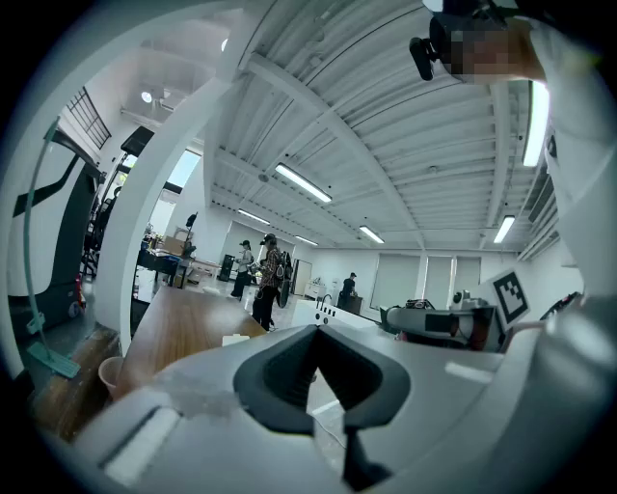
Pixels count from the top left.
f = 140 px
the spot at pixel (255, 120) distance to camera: 1.56 meters
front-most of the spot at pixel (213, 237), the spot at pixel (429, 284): The spot at pixel (429, 284)
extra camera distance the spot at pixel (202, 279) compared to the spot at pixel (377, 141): 2.34 meters
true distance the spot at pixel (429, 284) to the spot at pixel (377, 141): 4.06 meters
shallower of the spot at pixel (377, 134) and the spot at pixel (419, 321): The spot at pixel (419, 321)
